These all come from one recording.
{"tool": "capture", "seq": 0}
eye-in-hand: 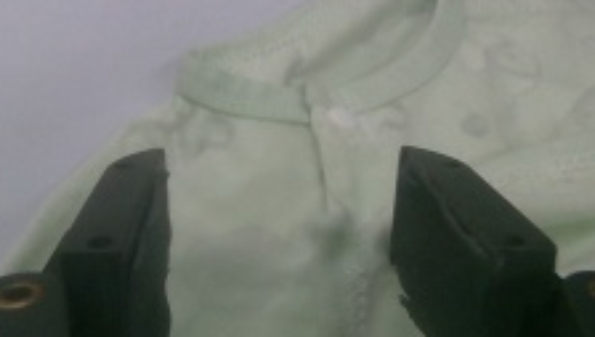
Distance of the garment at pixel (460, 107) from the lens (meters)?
0.178
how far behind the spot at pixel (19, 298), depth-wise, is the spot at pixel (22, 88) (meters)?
0.090
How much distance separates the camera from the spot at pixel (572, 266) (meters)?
0.145
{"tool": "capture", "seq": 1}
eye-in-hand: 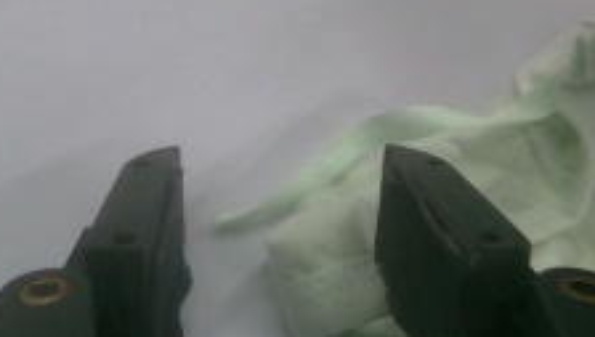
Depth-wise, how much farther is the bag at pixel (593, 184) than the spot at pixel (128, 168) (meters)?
0.039
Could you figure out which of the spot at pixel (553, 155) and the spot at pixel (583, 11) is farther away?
spot at pixel (583, 11)
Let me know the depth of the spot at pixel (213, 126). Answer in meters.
0.133
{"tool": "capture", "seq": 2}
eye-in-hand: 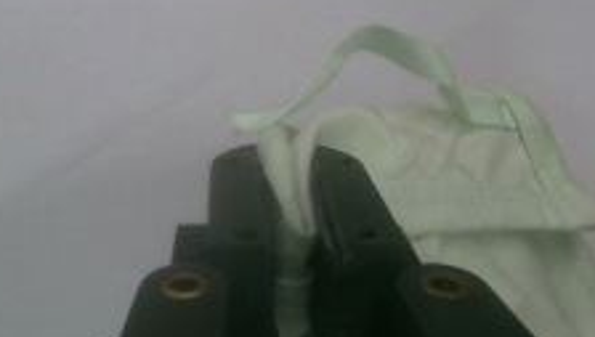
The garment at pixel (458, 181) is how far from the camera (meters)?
0.128
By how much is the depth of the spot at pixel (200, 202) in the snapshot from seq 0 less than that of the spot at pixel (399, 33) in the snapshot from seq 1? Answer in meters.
0.022
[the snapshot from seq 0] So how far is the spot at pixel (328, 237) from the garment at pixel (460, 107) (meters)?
0.070
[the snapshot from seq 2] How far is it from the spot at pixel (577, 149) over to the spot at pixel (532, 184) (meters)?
0.142
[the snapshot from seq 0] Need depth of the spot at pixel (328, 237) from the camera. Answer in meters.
0.132
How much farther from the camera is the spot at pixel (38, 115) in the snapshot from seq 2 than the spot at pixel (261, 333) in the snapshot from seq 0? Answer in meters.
0.040
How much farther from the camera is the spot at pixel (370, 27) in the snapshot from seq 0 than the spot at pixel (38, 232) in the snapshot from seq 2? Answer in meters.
0.040
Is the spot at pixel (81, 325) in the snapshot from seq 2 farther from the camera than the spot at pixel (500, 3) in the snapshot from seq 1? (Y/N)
N.
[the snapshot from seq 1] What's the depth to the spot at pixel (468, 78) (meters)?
0.171
